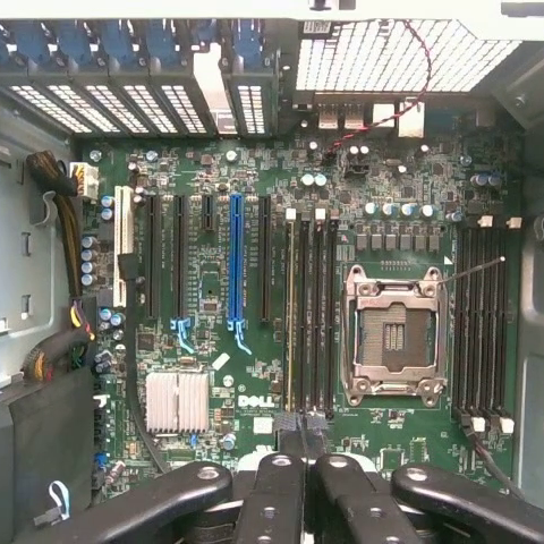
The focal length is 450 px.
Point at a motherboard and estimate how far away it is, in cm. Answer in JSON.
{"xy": [299, 255], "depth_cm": 32.5}
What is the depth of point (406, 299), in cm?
32.1
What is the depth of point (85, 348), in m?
0.300
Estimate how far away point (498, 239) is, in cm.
32.4
